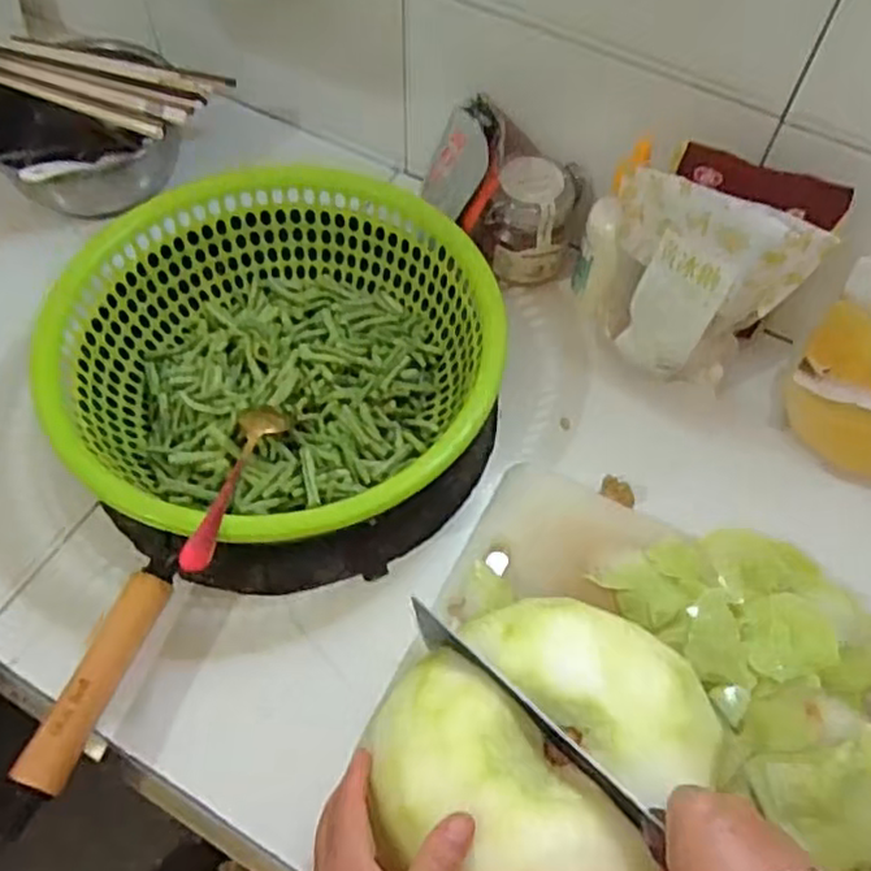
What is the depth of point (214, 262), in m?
0.612
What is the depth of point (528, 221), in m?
0.699
